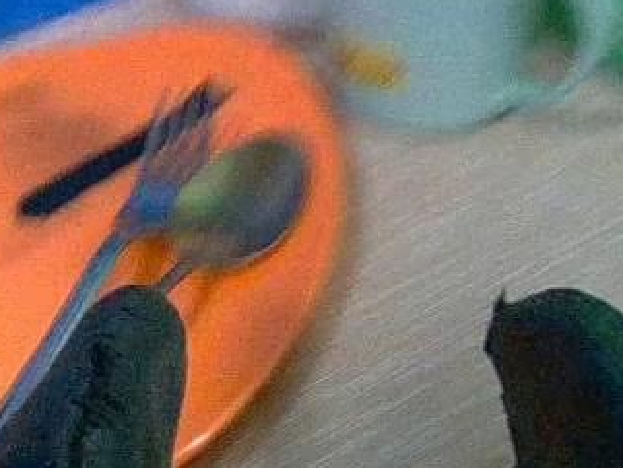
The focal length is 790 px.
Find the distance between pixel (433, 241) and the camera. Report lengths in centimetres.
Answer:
It's roughly 25.3 centimetres from the lens.
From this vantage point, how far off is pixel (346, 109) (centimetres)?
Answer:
Around 30.3 centimetres.
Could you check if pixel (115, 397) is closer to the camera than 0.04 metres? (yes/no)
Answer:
No.
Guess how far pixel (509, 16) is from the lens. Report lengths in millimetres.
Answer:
Pixel (509, 16) sits about 262 millimetres away.
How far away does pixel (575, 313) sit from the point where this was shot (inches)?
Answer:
Depth: 3.4 inches.
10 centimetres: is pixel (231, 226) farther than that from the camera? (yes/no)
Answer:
Yes.
